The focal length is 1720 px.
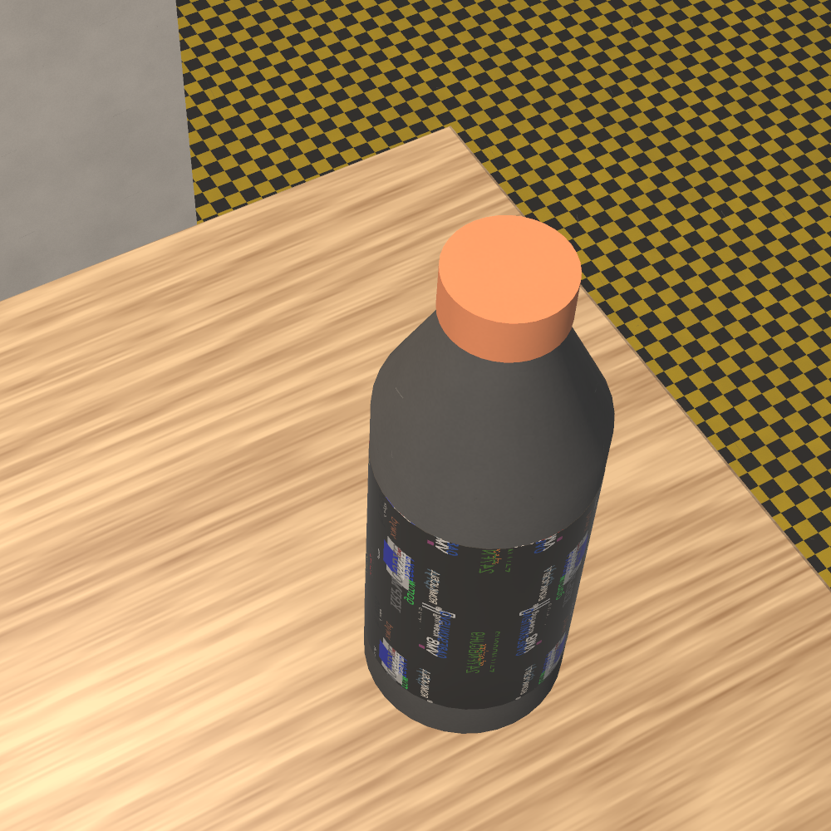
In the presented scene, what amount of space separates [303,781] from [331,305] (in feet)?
0.548

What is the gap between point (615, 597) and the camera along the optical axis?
502mm

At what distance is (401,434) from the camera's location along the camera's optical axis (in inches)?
15.20

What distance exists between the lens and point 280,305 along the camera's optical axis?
56.2 cm

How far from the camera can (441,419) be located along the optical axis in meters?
0.377

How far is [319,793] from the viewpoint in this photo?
463 mm

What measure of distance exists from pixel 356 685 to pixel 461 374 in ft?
0.468

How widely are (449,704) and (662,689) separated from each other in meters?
0.065

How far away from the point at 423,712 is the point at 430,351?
0.437ft

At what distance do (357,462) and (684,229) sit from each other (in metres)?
1.047

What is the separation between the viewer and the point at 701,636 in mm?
495

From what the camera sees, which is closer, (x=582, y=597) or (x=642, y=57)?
(x=582, y=597)

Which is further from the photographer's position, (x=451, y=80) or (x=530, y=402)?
(x=451, y=80)

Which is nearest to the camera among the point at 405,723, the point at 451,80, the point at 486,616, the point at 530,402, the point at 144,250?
the point at 530,402

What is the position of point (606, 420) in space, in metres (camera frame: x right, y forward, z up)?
(0.044, 0.394, -0.001)

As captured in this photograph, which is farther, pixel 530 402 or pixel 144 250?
pixel 144 250

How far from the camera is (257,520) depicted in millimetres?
513

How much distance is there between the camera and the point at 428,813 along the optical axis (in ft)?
1.510

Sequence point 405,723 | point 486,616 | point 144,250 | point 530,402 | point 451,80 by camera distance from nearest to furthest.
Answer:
point 530,402 < point 486,616 < point 405,723 < point 144,250 < point 451,80

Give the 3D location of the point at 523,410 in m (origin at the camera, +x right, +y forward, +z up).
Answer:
(0.023, 0.372, 0.001)

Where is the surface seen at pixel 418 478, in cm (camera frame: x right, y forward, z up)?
(0.1, 38.5, -1.4)

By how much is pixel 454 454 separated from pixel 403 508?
1.02 inches

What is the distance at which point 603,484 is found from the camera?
525 mm
